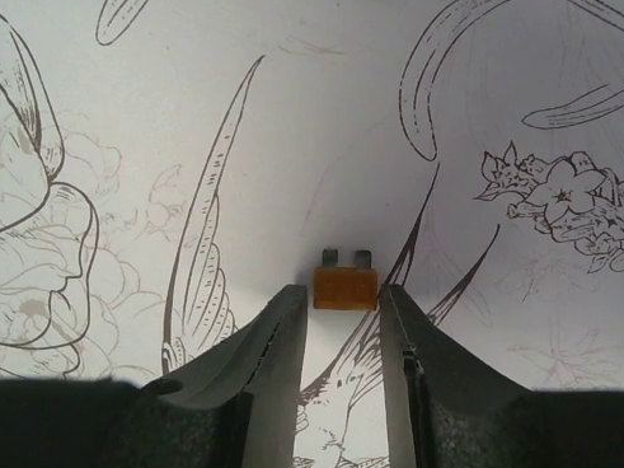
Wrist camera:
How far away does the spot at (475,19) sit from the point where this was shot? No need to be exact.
Approx. 5 inches.

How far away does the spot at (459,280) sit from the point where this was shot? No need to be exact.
Approx. 6 inches.

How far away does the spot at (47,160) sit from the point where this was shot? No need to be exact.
Approx. 6 inches.

